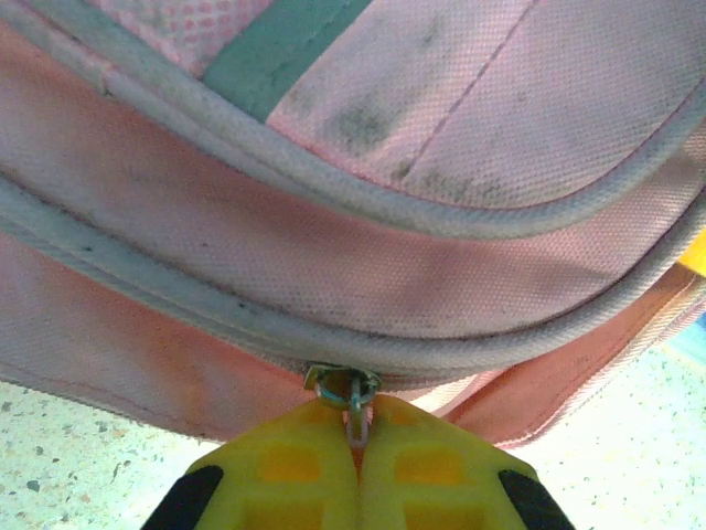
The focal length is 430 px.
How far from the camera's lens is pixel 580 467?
22.3 centimetres

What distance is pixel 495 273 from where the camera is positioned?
69mm

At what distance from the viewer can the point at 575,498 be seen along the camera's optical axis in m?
0.223

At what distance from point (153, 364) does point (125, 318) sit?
0.012 m

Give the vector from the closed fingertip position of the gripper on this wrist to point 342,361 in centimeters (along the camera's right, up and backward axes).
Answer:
(-0.3, 1.9, 2.5)

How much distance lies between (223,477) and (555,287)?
0.060 metres

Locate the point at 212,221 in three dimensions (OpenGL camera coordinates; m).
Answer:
(-0.020, 0.006, -0.060)

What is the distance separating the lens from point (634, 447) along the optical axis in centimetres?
23.5

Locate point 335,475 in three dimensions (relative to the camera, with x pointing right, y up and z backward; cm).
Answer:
(-0.2, -3.0, -6.1)

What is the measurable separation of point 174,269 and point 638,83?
81 millimetres

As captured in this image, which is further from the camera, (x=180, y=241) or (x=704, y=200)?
(x=704, y=200)

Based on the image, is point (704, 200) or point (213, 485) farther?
point (704, 200)

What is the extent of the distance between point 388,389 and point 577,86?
0.203 feet

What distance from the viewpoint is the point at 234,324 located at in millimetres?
62

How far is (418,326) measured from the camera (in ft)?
0.219

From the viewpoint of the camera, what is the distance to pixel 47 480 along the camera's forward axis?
0.477ft

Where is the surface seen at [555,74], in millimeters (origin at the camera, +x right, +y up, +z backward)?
(33, 31, -69)

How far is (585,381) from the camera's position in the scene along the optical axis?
10.8 cm

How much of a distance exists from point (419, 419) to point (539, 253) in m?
0.037

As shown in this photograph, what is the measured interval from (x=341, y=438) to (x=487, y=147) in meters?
0.052

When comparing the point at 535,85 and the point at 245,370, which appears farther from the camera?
the point at 245,370

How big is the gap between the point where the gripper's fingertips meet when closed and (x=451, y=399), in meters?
0.029

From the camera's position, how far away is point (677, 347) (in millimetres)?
242

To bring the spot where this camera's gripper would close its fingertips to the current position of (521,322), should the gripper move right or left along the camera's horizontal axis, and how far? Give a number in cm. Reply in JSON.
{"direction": "right", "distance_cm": 2.7}

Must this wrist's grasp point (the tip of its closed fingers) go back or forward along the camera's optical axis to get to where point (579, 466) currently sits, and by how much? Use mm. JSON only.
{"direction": "forward", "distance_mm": 129}
